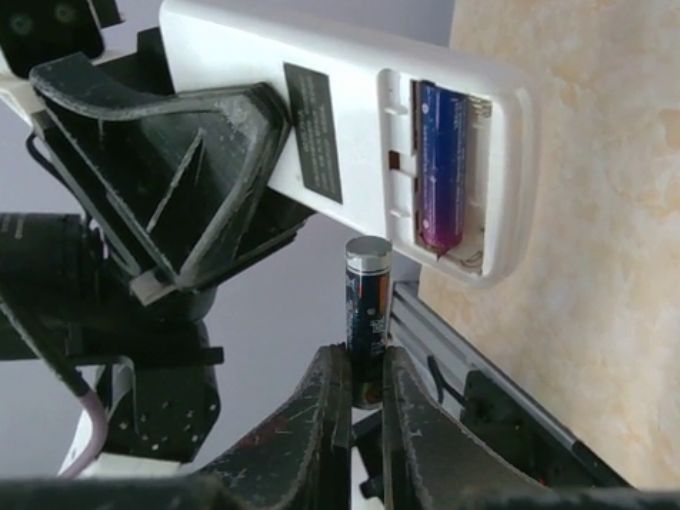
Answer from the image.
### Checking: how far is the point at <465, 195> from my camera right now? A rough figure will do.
15 cm

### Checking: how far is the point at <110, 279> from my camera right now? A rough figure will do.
30 cm

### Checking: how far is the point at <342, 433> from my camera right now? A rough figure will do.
11 cm

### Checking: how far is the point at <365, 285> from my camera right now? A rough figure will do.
13 cm

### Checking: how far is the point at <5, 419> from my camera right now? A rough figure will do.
70 cm

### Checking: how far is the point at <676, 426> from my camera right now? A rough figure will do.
37 cm

